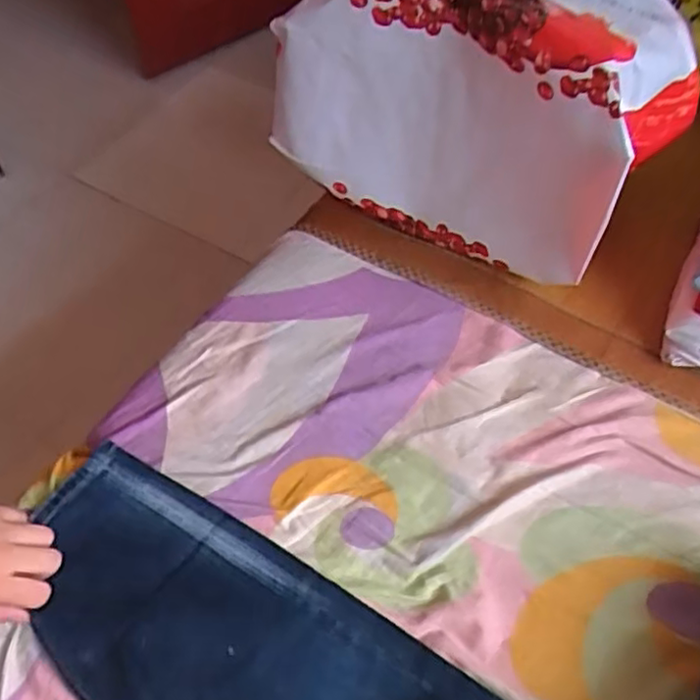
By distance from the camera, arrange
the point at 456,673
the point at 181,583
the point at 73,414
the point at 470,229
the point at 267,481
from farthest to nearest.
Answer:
the point at 73,414 > the point at 470,229 > the point at 267,481 > the point at 181,583 > the point at 456,673

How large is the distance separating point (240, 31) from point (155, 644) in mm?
1721

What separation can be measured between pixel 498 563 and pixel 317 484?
174 mm

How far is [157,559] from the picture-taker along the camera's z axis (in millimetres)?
577

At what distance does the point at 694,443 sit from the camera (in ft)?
2.030

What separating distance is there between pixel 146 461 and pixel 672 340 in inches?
20.67

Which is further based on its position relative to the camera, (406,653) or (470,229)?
(470,229)

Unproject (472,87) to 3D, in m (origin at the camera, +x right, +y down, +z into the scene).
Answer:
(0.118, -0.252, 0.629)

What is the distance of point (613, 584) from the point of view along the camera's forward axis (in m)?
0.558

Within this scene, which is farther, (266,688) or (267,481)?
(267,481)

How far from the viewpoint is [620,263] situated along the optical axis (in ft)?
2.309

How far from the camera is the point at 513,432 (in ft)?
2.102

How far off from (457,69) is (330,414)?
0.353 meters

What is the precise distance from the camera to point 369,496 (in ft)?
2.013

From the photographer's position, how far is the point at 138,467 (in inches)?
24.54

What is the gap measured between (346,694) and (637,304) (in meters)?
0.475

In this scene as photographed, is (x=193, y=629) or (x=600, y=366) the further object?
(x=600, y=366)

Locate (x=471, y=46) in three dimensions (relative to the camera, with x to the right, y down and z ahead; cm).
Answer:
(11.2, -27.9, 60.1)

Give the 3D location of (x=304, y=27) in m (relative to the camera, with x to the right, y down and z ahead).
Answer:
(-0.045, -0.323, 0.660)

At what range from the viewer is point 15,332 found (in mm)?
1530

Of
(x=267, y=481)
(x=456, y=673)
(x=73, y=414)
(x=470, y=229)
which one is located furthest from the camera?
(x=73, y=414)

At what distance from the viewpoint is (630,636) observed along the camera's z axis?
1.749ft

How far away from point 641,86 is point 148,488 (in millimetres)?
577
